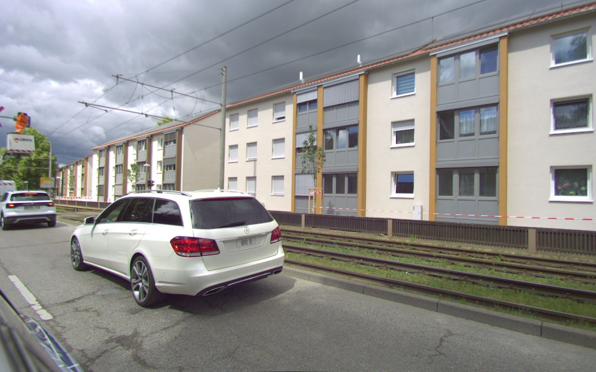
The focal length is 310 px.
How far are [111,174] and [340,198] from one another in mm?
39215

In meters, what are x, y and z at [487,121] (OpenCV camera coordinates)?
(8.55, -2.70, 13.64)

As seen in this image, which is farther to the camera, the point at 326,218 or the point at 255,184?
the point at 255,184

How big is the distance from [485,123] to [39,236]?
1780cm

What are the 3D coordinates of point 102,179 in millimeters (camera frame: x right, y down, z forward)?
(-28426, -843, 46034)

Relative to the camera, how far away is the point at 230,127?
26.6 m

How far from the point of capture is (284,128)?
72.7ft

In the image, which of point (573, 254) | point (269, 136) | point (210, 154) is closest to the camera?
point (573, 254)

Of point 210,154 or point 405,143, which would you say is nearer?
point 405,143

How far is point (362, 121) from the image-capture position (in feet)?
57.3

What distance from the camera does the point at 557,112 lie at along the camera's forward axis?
41.4 feet

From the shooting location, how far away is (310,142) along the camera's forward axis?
17.2 m

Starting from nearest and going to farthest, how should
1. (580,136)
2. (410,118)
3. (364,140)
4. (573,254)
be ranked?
1. (573,254)
2. (580,136)
3. (410,118)
4. (364,140)

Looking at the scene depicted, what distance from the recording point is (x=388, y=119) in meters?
16.9

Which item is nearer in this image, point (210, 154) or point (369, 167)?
point (369, 167)

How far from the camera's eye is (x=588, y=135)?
1169 cm

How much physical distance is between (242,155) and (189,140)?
9763 millimetres

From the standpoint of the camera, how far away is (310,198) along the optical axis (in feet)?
55.0

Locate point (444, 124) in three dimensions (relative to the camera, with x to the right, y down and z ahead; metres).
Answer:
(7.85, -3.05, 16.14)

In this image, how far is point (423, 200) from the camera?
15576mm

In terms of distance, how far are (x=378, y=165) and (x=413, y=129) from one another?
2578 millimetres

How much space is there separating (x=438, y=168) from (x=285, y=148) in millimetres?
10661

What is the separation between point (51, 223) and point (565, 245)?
18128 mm
